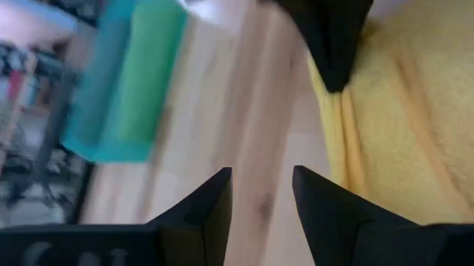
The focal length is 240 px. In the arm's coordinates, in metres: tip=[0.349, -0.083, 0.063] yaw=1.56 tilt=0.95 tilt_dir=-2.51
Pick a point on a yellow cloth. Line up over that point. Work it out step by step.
Yellow cloth: at (397, 119)
Going straight down, the gripper lands at: (327, 194)
Gap right in the image ≈ 0.052 m
Gap up in the image ≈ 0.039 m
Image right, in the arm's axes = (cos(yaw), sin(yaw)) = (cos(1.56), sin(1.56)) = (0.011, 1.000)
Image up, in the arm's axes = (-sin(yaw), cos(yaw)) = (-1.000, 0.011)
Move = gap right · image right + gap up · image up = 0.052 · (0.011, 1.000) + 0.039 · (-1.000, 0.011) = (-0.038, 0.052) m
Target = tip + move = (0.349, -0.083) + (-0.038, 0.052) = (0.311, -0.031) m
Distance to move = √((-0.038)² + 0.052²) = 0.064 m
Already lined up (within 0.02 m)? 0.064 ≥ 0.02, so no
